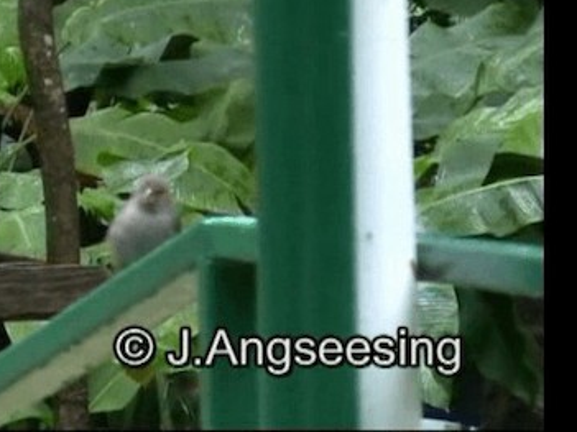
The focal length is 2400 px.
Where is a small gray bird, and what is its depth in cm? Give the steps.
Location: (143, 220)
Edge pixels: (114, 268), (166, 181)
Apparent size = √((166 - 114)² + (268 - 181)²) = 101 px
Real size ≈ 12.9 cm
Depth = focal length × real size / apparent size = 2400 × 12.9 / 101 = 306.5 cm
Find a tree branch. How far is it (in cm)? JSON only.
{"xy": [48, 76], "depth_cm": 328.8}
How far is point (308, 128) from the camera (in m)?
1.90
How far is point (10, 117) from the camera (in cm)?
344.0
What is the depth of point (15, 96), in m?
3.44
